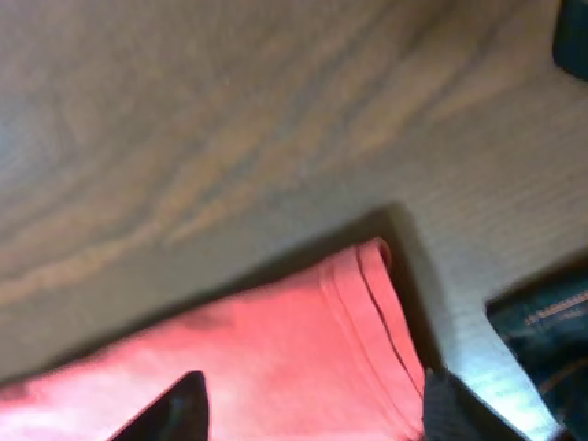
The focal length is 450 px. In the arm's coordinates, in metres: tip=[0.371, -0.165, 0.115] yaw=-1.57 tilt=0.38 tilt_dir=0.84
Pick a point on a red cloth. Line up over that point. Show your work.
Red cloth: pixel (299, 347)
Where the gripper would land: (382, 281)
Error right in the image ≈ -0.038 m
Error up in the image ≈ -0.035 m
Image right, in the arm's axes = (cos(yaw), sin(yaw)) = (cos(-1.57), sin(-1.57)) = (0.001, -1.000)
Image up, in the arm's axes = (-sin(yaw), cos(yaw)) = (1.000, 0.001)
Move = error right · image right + error up · image up = -0.038 · (0.001, -1.000) + (-0.035) · (1.000, 0.001) = (-0.035, 0.038) m
Goal = tip + move = (0.371, -0.165) + (-0.035, 0.038) = (0.336, -0.127) m
Distance to move = √((-0.035)² + 0.038²) = 0.052 m
Lined up before moving (within 0.02 m)? 0.052 ≥ 0.02, so no
